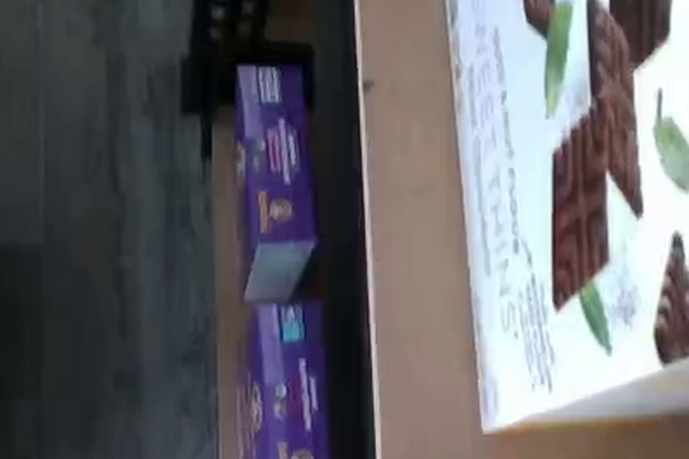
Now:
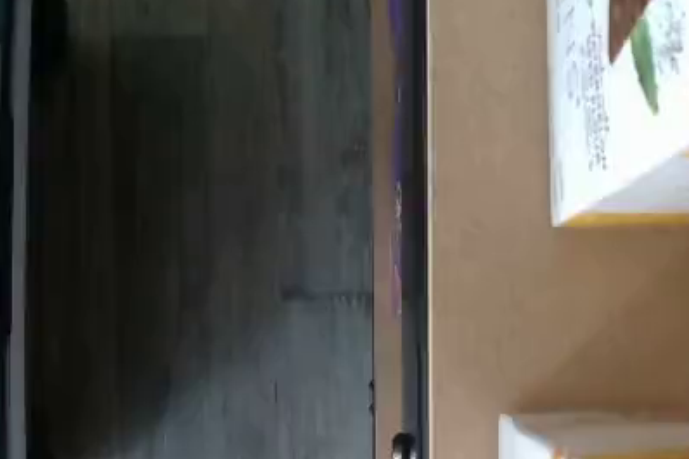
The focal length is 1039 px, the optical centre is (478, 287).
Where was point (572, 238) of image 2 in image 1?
[500, 441]
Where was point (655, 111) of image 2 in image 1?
[608, 352]
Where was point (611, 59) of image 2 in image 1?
[557, 307]
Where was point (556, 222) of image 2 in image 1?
[488, 429]
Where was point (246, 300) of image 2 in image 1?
out of view
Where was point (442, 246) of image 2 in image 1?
[392, 455]
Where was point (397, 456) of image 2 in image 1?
out of view
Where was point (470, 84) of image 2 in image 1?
[409, 315]
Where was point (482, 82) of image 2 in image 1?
[419, 314]
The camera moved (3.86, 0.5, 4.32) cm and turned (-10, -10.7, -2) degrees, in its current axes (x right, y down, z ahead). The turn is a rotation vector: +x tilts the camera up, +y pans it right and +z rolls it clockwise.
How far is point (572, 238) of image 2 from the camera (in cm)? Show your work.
Same point in image 1: (500, 441)
Lens distortion: small
Corrected for the turn = (500, 441) rotated by (10, 10.7, 2) degrees = (694, 263)
Parallax in x = 694 − 572 = 122 px
Pixels from centre = 694 − 478 = 216 px
Depth = (focal length × move right − pixels from centre × move ahead) ÷ parallax = (1039 × 3.86 − 216 × 4.32) ÷ 122 = (4010.54 − 933.12) ÷ 122 = 3077.42 ÷ 122 = 25.2 cm
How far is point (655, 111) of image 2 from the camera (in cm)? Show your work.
Same point in image 1: (608, 352)
Lens distortion: small
Corrected for the turn = (608, 352) rotated by (10, 10.7, 2) degrees = (814, 177)
Parallax in x = 814 − 655 = 159 px
Pixels from centre = 814 − 478 = 336 px
Depth = (focal length × move right − pixels from centre × move ahead) ÷ parallax = (1039 × 3.86 − 336 × 4.32) ÷ 159 = (4010.54 − 1451.52) ÷ 159 = 2559.02 ÷ 159 = 16.1 cm
